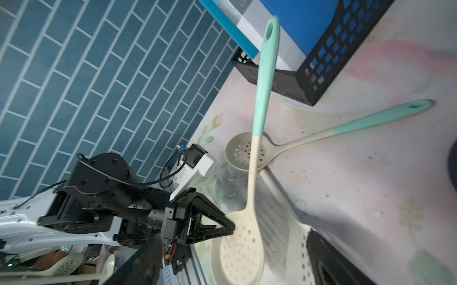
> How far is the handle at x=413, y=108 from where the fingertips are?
0.298 metres away.
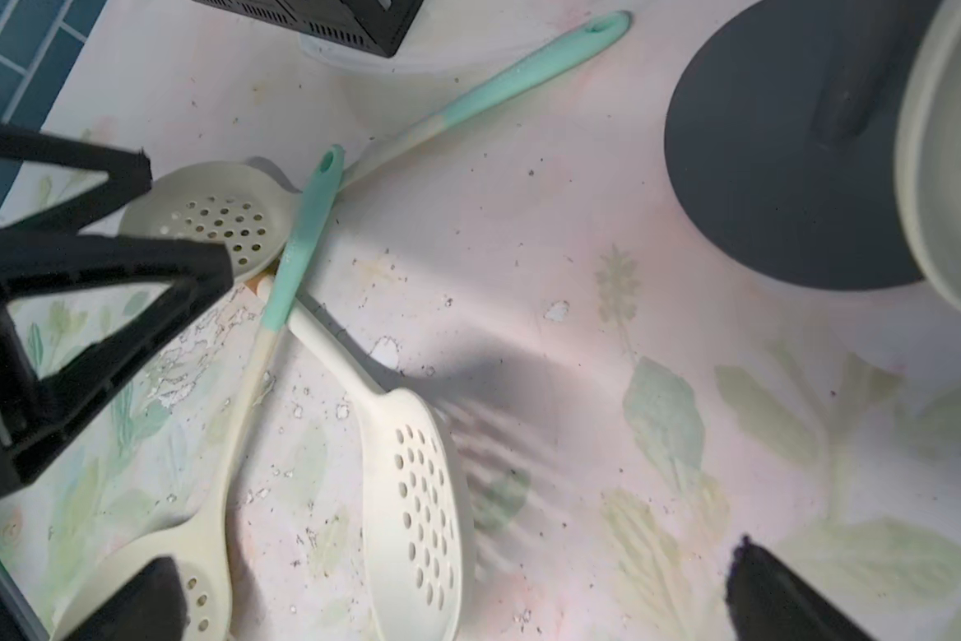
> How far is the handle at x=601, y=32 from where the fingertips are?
0.277 metres away.
